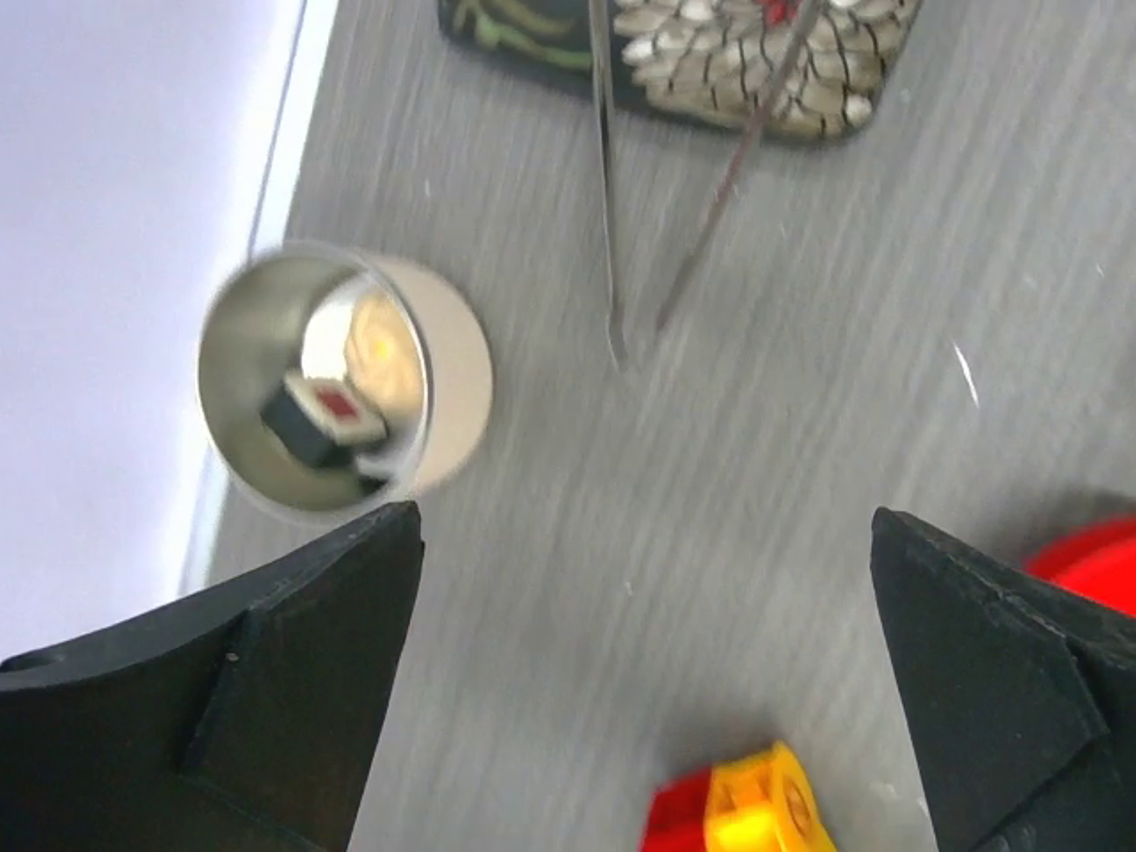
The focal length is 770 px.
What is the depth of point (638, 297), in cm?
34.2
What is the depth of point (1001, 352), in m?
0.30
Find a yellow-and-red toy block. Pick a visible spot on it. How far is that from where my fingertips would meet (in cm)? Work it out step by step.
Where the fingertips would meet: pixel (643, 523), depth ≈ 14.9 cm
Yellow-and-red toy block: pixel (732, 808), depth ≈ 31.5 cm
Ahead = object depth - fingertip depth = 31.5 - 14.9 = 16.6 cm
Right of the fingertips ≈ 3.4 cm
Down from the fingertips ≈ 13.8 cm
Total distance = sqrt(ahead^2 + right^2 + down^2) = sqrt(16.6^2 + 3.4^2 + 13.8^2) = 21.9 cm
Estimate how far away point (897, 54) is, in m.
0.28
